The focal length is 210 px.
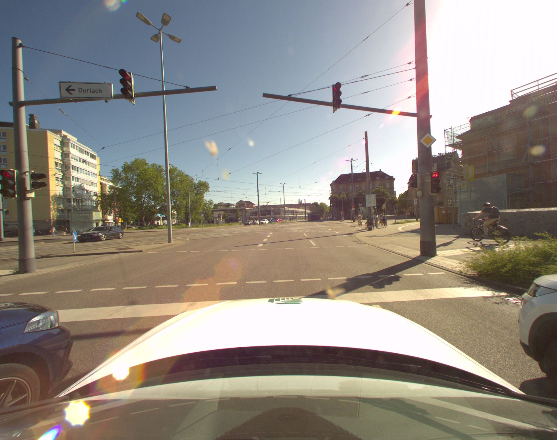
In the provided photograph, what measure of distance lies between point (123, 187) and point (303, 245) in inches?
2561

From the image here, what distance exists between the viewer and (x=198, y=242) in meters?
15.0

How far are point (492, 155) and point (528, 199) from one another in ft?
19.1

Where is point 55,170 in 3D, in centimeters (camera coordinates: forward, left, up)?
(4768, 5197, 1093)

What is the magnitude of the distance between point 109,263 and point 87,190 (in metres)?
68.2

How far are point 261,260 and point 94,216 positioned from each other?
47046 millimetres

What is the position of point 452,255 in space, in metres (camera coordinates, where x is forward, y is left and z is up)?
(7.63, -6.22, -1.33)

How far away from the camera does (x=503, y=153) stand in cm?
2348

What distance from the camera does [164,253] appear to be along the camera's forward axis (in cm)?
1027

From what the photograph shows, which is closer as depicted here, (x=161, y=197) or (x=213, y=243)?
(x=213, y=243)

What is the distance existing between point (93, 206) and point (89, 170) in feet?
32.6

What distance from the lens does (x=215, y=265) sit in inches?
283

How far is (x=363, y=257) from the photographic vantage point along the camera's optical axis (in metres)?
8.08

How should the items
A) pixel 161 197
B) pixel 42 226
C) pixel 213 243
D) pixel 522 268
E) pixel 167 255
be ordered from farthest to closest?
pixel 161 197 > pixel 42 226 > pixel 213 243 > pixel 167 255 > pixel 522 268

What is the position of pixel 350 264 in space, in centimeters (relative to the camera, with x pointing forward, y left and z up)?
(678, -223, -148)

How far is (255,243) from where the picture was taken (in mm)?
13872

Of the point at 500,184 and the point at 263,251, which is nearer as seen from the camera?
the point at 263,251

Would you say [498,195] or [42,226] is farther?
[42,226]

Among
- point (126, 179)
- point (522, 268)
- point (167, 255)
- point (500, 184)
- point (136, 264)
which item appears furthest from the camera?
point (126, 179)

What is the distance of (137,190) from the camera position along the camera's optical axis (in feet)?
188

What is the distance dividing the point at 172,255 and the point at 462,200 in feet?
80.1

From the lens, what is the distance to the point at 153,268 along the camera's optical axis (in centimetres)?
678

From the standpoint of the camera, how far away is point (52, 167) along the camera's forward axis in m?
47.0
